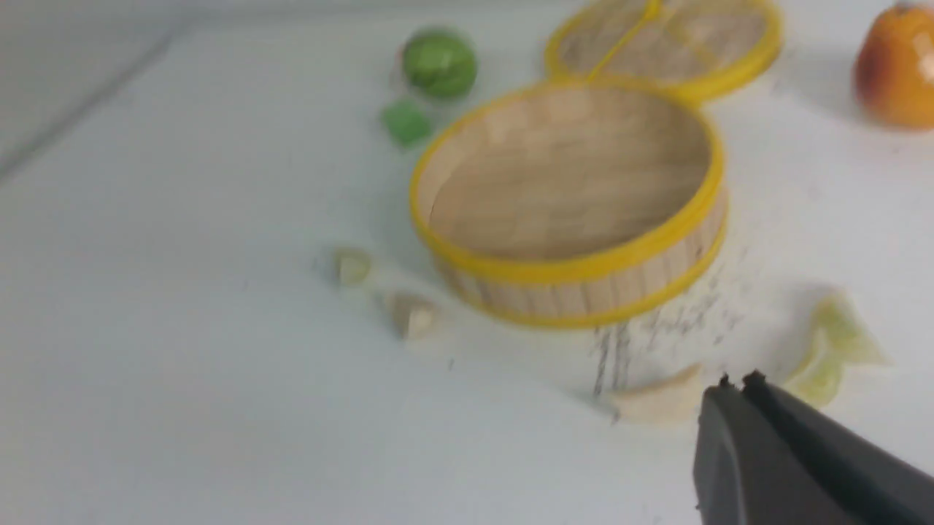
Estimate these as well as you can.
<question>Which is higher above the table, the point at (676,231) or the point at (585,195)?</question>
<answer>point at (676,231)</answer>
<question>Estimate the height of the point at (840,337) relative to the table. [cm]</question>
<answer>2.0</answer>
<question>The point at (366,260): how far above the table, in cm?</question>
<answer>0.0</answer>
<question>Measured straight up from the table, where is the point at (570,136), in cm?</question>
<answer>2.8</answer>
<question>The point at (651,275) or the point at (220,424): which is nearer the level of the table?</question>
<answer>point at (220,424)</answer>
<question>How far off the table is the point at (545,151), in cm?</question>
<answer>2.8</answer>
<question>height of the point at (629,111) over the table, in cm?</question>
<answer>3.7</answer>
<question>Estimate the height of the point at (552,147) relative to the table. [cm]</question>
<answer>2.8</answer>
